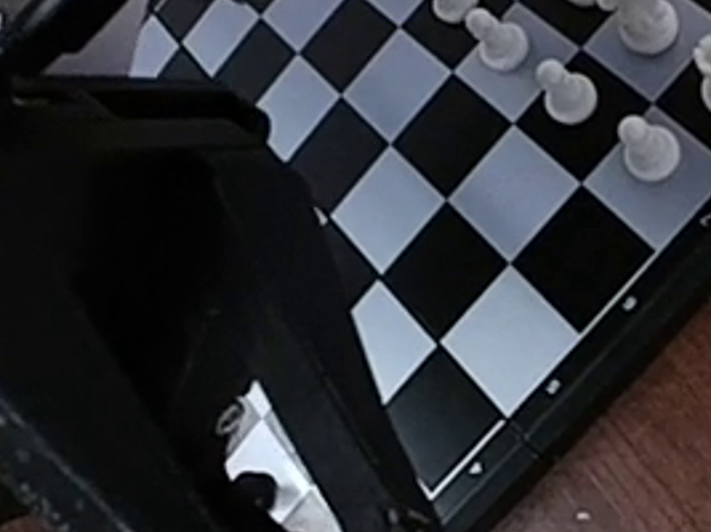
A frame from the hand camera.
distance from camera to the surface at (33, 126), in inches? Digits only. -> 4.3
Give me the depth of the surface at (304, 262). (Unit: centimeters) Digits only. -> 12.3
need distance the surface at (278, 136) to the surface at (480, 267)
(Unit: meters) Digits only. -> 0.101
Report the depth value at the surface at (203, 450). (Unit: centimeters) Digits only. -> 14.0
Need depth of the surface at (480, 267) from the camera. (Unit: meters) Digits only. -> 0.268
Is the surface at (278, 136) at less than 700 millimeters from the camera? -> Yes.
